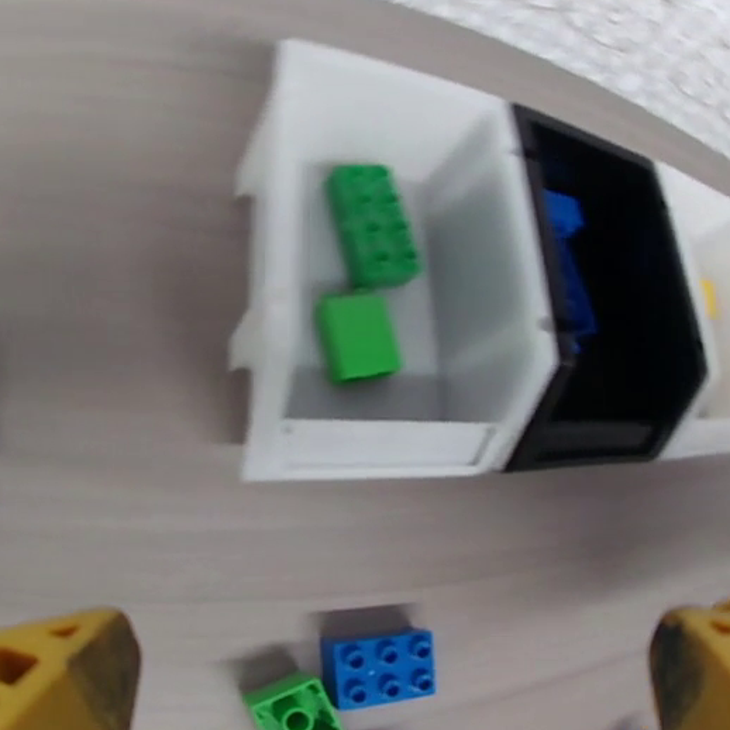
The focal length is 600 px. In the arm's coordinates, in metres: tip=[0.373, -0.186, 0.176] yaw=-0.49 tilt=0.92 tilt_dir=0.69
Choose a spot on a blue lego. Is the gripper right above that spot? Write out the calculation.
Blue lego: at (388, 668)
Going straight down, the gripper lands at: (213, 600)
Offset right in the picture ≈ 0.074 m
Offset up in the picture ≈ -0.030 m
Picture right, in the arm's axes = (cos(yaw), sin(yaw)) = (cos(-0.49), sin(-0.49)) = (0.882, -0.471)
Picture up, in the arm's axes = (-sin(yaw), cos(yaw)) = (0.471, 0.882)
Move = offset right × picture right + offset up × picture up = 0.074 × (0.882, -0.471) + (-0.030) × (0.471, 0.882) = (0.051, -0.061) m
New position = tip + move = (0.373, -0.186) + (0.051, -0.061) = (0.424, -0.247) m
Length of the move = √(0.051² + (-0.061)²) = 0.080 m
Lined up (within 0.02 m)? 0.080 ≥ 0.02, so no
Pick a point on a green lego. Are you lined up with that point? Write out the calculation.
Green lego: at (293, 716)
Going straight down, the gripper lands at: (213, 600)
Offset right in the picture ≈ 0.032 m
Offset up in the picture ≈ -0.051 m
Picture right, in the arm's axes = (cos(yaw), sin(yaw)) = (cos(-0.49), sin(-0.49)) = (0.882, -0.471)
Picture up, in the arm's axes = (-sin(yaw), cos(yaw)) = (0.471, 0.882)
Move = offset right × picture right + offset up × picture up = 0.032 × (0.882, -0.471) + (-0.051) × (0.471, 0.882) = (0.004, -0.060) m
New position = tip + move = (0.373, -0.186) + (0.004, -0.060) = (0.377, -0.246) m
Length of the move = √(0.004² + (-0.060)²) = 0.060 m
Lined up (within 0.02 m)? 0.060 ≥ 0.02, so no
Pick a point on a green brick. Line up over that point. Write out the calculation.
Green brick: at (353, 320)
Going straight down, the gripper lands at: (213, 600)
Offset right in the picture ≈ 0.053 m
Offset up in the picture ≈ 0.127 m
Picture right, in the arm's axes = (cos(yaw), sin(yaw)) = (cos(-0.49), sin(-0.49)) = (0.882, -0.471)
Picture up, in the arm's axes = (-sin(yaw), cos(yaw)) = (0.471, 0.882)
Move = offset right × picture right + offset up × picture up = 0.053 × (0.882, -0.471) + 0.127 × (0.471, 0.882) = (0.107, 0.087) m
New position = tip + move = (0.373, -0.186) + (0.107, 0.087) = (0.480, -0.099) m
Length of the move = √(0.107² + 0.087²) = 0.138 m
Lined up before the move (within 0.02 m)? 0.138 ≥ 0.02, so no
